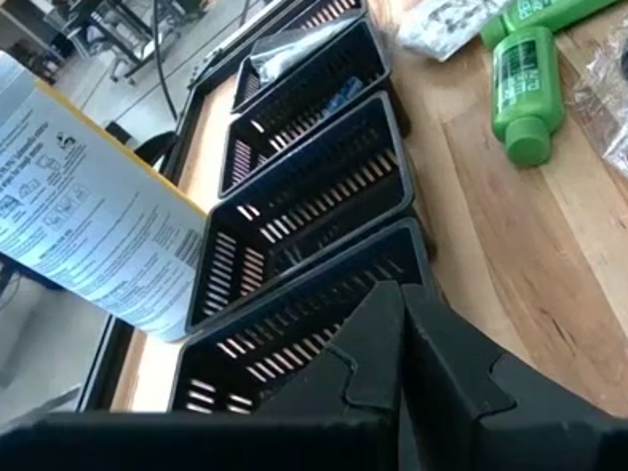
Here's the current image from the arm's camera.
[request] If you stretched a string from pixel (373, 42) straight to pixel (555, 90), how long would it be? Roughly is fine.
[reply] approximately 15 centimetres
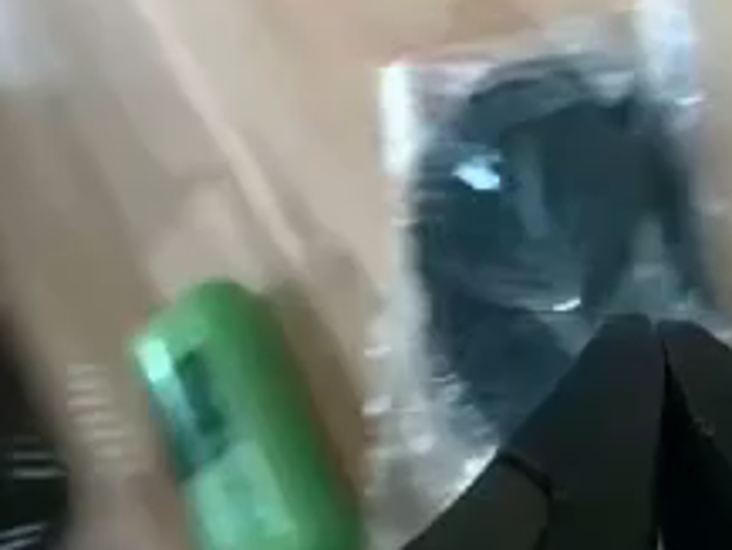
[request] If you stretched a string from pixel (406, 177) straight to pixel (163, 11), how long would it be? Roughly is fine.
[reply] approximately 12 centimetres
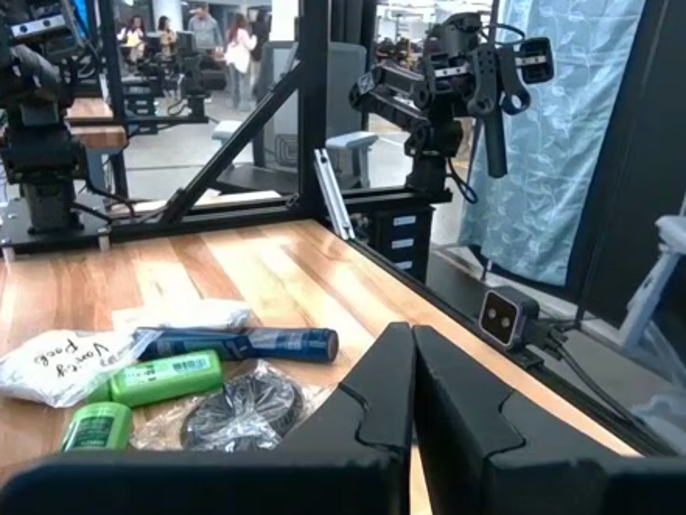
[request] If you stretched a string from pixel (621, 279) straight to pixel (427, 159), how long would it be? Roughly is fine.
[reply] approximately 181 centimetres
